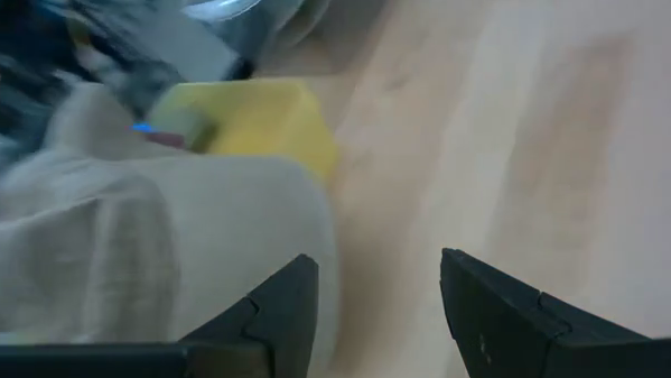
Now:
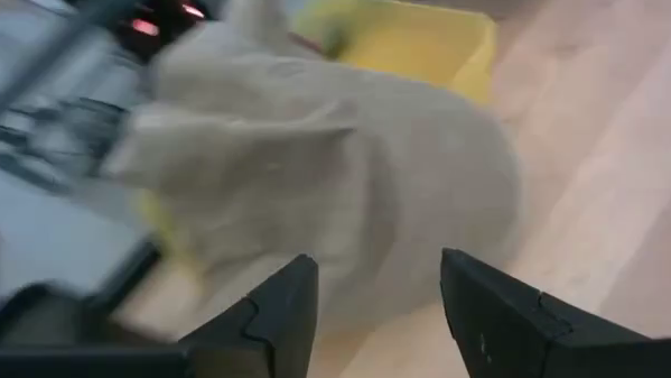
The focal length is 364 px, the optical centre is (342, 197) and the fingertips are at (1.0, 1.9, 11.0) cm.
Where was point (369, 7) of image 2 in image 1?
[225, 92]
